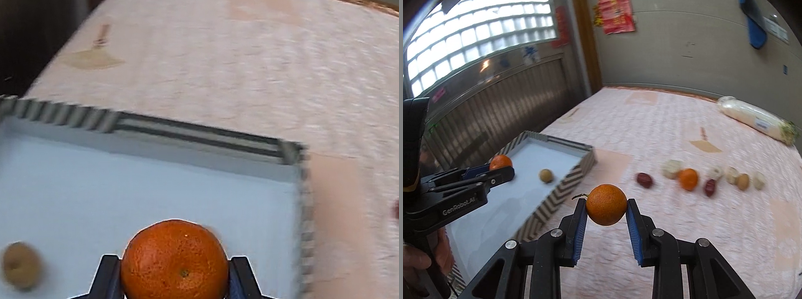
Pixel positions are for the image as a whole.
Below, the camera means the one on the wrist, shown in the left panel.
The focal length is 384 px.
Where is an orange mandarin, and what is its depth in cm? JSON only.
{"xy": [173, 272], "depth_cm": 10.4}
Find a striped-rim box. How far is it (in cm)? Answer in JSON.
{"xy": [152, 127], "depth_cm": 25.4}
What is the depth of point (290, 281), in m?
0.204
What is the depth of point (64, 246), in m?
0.217
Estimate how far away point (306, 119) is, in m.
0.314
